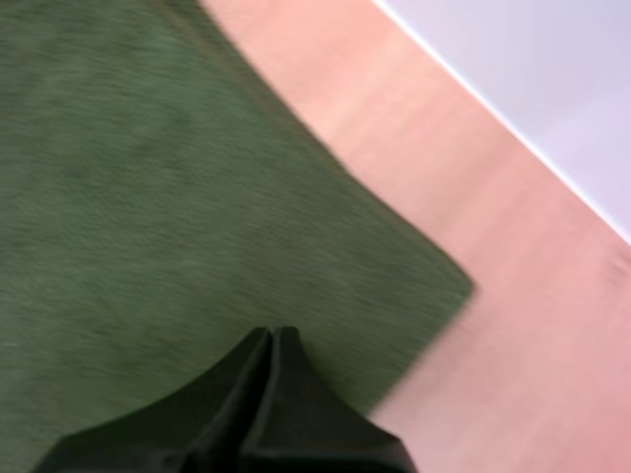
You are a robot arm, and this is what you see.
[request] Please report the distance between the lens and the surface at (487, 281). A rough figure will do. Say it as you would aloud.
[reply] Fifteen centimetres.
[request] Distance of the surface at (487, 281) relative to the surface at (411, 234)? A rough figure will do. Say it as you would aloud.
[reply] Four centimetres.
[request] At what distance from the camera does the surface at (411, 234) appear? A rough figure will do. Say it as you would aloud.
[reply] Fourteen centimetres.
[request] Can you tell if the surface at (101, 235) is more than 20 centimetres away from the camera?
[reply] No.
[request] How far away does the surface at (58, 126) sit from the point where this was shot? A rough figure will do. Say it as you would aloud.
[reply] Fourteen centimetres.
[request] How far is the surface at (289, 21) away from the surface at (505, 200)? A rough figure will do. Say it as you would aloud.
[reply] Eleven centimetres.
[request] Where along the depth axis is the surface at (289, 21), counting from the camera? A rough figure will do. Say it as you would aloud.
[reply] Sixteen centimetres.
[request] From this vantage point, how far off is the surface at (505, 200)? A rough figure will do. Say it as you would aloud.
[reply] Fifteen centimetres.
